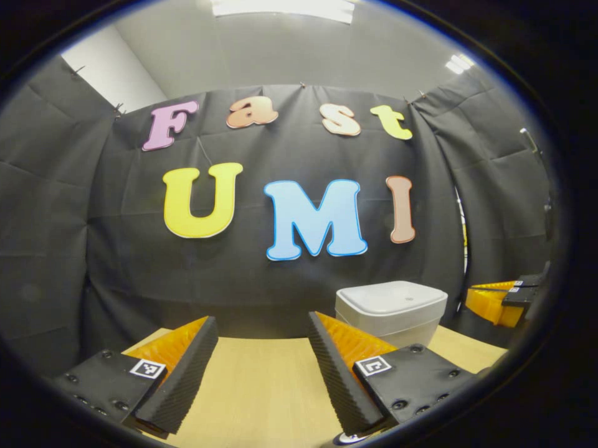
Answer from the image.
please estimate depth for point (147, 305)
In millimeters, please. Roughly 599 mm.
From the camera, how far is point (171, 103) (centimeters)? Point (171, 103) sits about 79.7 cm away.
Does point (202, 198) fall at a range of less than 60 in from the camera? yep
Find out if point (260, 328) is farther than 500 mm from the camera yep
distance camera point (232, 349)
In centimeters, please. It's 55.6 cm away.
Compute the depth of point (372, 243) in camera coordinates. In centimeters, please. It's roughly 77.6 cm from the lens.
